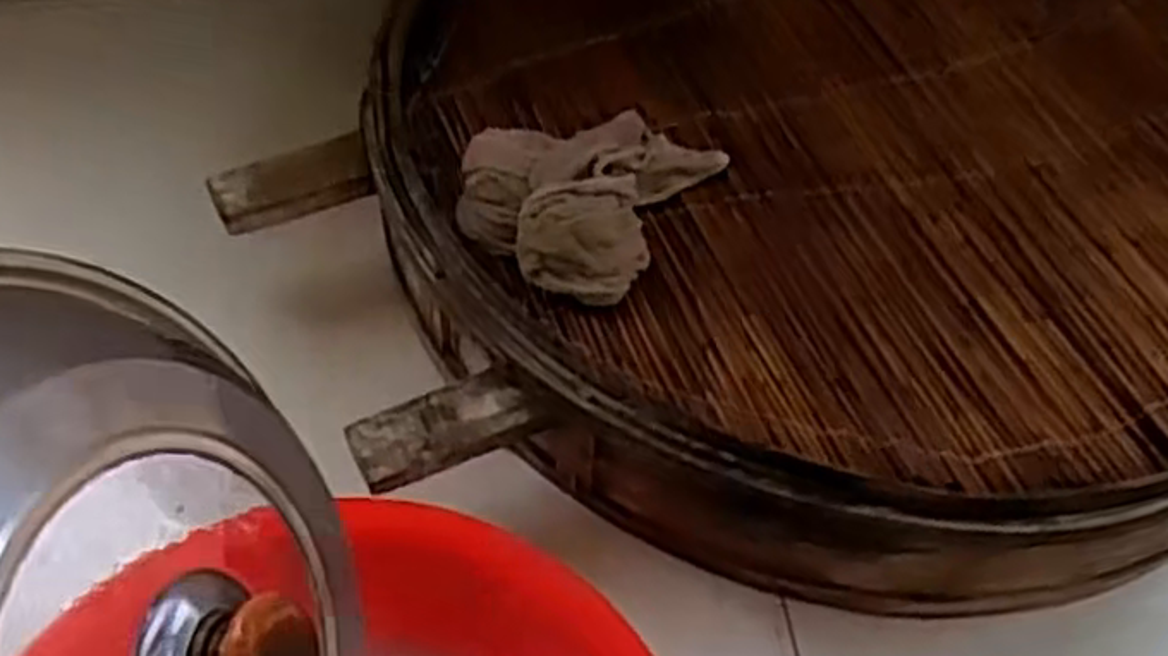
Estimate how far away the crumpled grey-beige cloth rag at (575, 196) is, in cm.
80.8
